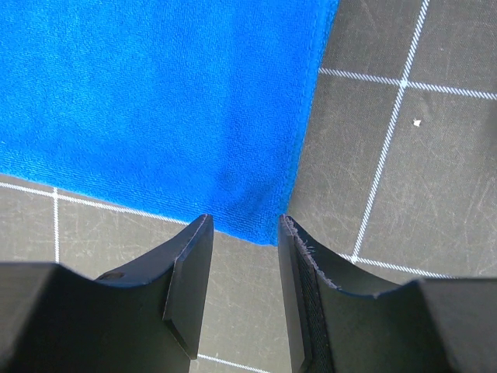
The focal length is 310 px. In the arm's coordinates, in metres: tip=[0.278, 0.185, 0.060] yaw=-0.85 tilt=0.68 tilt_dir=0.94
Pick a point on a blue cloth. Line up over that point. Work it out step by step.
Blue cloth: pixel (158, 106)
Where the gripper would land: (252, 207)
Error right in the picture ≈ -0.057 m
Error up in the picture ≈ 0.056 m
Picture right, in the arm's axes = (cos(yaw), sin(yaw)) = (cos(-0.85), sin(-0.85)) = (0.660, -0.751)
Picture up, in the arm's axes = (-sin(yaw), cos(yaw)) = (0.751, 0.660)
Move = error right × picture right + error up × picture up = -0.057 × (0.660, -0.751) + 0.056 × (0.751, 0.660) = (0.004, 0.080) m
New position = tip + move = (0.278, 0.185) + (0.004, 0.080) = (0.282, 0.265) m
Length of the move = √(0.004² + 0.080²) = 0.080 m
Lined up to begin with (within 0.02 m)? 0.080 ≥ 0.02, so no
